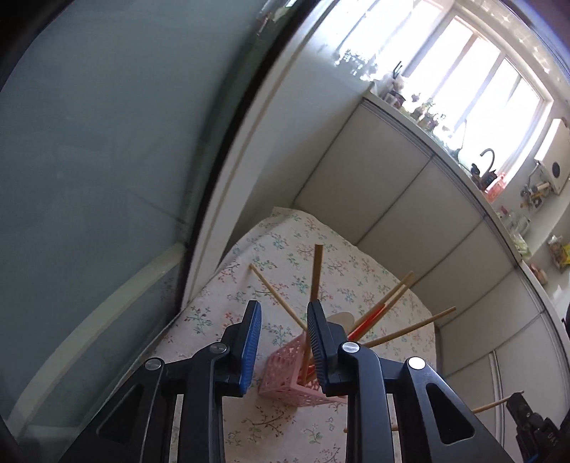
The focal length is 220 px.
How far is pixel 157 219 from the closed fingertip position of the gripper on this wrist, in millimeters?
116

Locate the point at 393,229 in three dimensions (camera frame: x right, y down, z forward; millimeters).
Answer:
(523, -101, 986)

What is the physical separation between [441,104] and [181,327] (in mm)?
1827

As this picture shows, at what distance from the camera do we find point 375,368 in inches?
2.50

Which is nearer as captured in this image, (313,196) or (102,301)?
(102,301)

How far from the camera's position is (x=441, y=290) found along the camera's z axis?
3.259ft

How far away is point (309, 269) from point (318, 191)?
0.69 m

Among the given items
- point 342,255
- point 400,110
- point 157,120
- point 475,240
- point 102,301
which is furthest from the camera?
point 400,110

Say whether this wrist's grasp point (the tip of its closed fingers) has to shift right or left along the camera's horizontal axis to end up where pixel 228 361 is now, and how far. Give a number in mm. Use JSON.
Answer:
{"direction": "left", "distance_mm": 22}

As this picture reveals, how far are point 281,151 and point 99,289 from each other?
54.3 cm

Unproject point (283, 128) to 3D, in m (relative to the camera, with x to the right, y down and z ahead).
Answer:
(-0.003, -0.112, 0.179)

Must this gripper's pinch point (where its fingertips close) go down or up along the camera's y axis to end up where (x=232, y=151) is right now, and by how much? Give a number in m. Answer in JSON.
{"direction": "up", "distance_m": 0.102}

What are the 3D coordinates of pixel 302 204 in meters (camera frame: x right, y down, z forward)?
(0.085, -0.243, 1.141)

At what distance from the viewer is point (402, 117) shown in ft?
2.38

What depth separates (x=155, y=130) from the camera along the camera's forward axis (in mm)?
89

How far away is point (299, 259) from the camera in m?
0.48

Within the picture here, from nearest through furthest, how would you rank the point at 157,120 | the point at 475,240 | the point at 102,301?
the point at 157,120
the point at 102,301
the point at 475,240

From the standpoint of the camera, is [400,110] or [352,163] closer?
[352,163]

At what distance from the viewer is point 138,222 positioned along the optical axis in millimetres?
126

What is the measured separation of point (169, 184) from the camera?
0.14m

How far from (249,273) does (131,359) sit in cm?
23.9

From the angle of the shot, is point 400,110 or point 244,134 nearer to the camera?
point 244,134

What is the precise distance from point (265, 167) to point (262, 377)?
0.48m

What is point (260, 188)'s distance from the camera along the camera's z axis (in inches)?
24.58

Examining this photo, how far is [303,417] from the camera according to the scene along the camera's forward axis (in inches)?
9.84

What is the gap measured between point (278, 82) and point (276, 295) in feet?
1.04

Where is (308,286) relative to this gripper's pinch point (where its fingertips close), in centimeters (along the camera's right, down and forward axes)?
(4.4, 3.8, 31.1)
